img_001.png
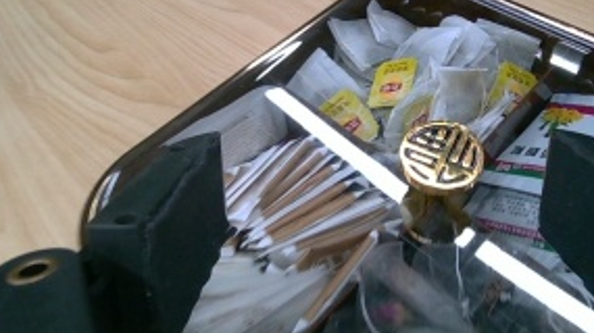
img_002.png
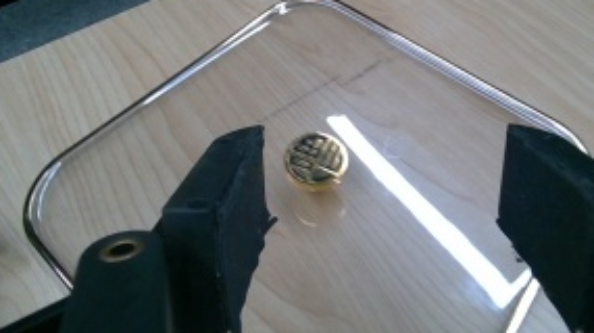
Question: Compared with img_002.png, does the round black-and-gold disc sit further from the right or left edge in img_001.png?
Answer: left

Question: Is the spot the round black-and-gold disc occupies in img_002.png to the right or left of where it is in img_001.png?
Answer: left

